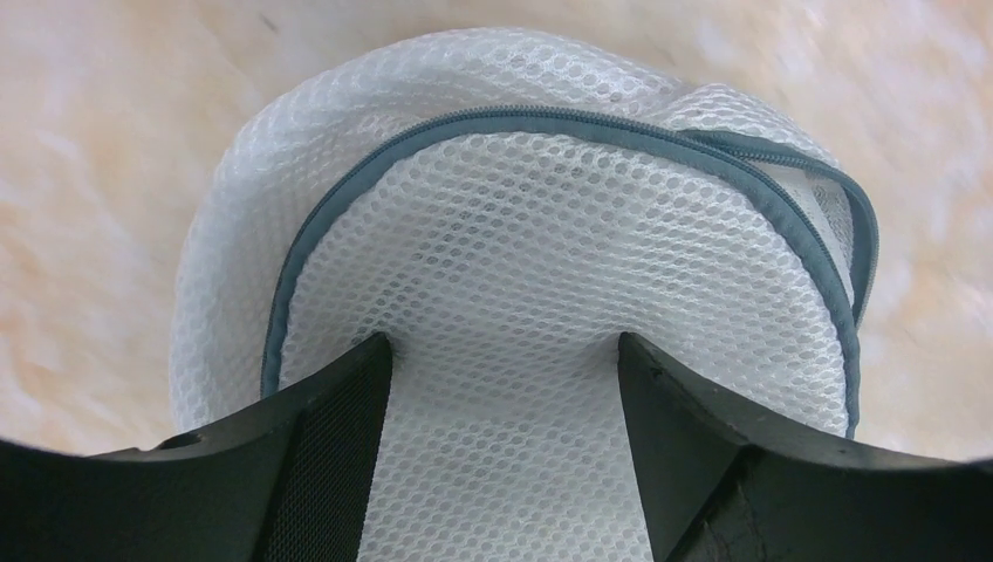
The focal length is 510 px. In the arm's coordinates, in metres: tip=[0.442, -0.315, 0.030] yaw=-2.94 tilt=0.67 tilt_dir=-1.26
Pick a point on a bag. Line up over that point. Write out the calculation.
Bag: pixel (501, 199)
Going straight down, the gripper lands at: (504, 346)
Offset right in the picture ≈ 0.001 m
Offset up in the picture ≈ 0.044 m
Picture right, in the arm's axes = (cos(yaw), sin(yaw)) = (cos(-2.94), sin(-2.94)) = (-0.980, -0.200)
Picture up, in the arm's axes = (-sin(yaw), cos(yaw)) = (0.200, -0.980)
Move = offset right × picture right + offset up × picture up = 0.001 × (-0.980, -0.200) + 0.044 × (0.200, -0.980) = (0.008, -0.043) m
Goal = tip + move = (0.442, -0.315) + (0.008, -0.043) = (0.450, -0.358) m
Distance to move = √(0.008² + (-0.043)²) = 0.044 m
Lined up before moving (within 0.02 m)? 0.044 ≥ 0.02, so no
